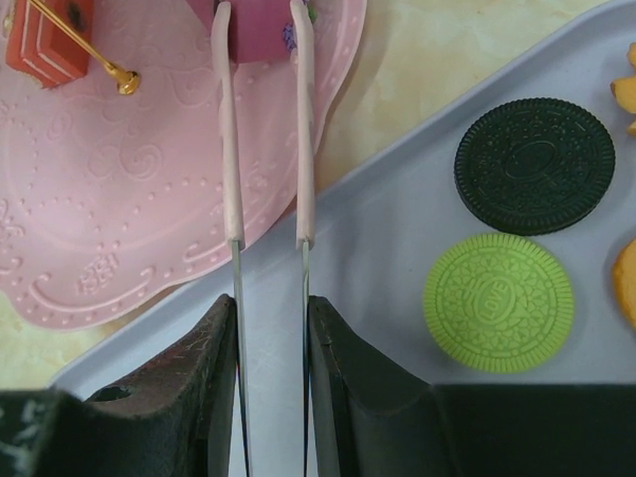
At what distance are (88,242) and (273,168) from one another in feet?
0.345

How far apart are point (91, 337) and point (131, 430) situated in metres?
0.191

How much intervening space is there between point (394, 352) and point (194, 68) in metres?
0.164

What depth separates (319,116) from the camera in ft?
0.583

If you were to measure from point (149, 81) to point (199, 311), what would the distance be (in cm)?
12.5

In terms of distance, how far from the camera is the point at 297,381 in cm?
16.8

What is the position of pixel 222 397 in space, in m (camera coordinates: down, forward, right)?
(0.034, 0.096, -0.021)

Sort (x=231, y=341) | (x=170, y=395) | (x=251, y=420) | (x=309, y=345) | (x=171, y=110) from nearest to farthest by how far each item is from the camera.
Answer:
(x=170, y=395) → (x=231, y=341) → (x=309, y=345) → (x=251, y=420) → (x=171, y=110)

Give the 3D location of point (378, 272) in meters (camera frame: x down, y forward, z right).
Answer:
(0.012, 0.169, 0.022)

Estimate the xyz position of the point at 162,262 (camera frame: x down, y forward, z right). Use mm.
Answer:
(10, 191, -66)

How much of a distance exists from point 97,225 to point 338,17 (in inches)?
5.79

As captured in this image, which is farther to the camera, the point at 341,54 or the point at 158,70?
the point at 158,70

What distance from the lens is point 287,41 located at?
18.1 cm

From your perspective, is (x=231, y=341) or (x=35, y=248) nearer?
(x=231, y=341)

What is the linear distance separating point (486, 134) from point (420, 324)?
68mm

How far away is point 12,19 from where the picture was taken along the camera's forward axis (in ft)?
0.784

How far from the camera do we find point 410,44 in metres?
0.193

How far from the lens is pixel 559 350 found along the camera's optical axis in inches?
5.67

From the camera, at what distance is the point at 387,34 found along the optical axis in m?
0.197

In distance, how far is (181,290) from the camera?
0.185 m

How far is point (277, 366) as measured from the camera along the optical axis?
172mm

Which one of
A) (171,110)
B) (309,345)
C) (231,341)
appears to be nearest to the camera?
(231,341)

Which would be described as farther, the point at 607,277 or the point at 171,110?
the point at 171,110
